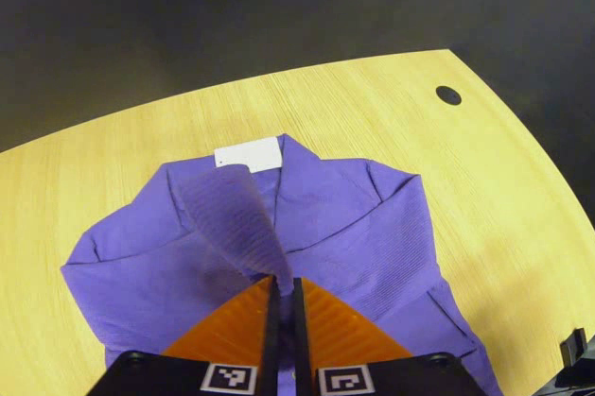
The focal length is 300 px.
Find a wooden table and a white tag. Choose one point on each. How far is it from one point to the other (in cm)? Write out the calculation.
Wooden table: pixel (61, 166), depth ≈ 40.4 cm
White tag: pixel (248, 154), depth ≈ 41.2 cm
Difference in the image plane ≈ 32.4 cm
Depth difference = 41.2 - 40.4 = 0.8 cm
Distance = sqrt(difference in the image plane^2 + depth difference^2) = sqrt(32.4^2 + 0.8^2) = 32.4 cm
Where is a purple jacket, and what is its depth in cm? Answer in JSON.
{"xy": [345, 232], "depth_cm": 35.0}
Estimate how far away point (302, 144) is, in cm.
43.7
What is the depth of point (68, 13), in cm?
24.2
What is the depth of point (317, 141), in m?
0.440
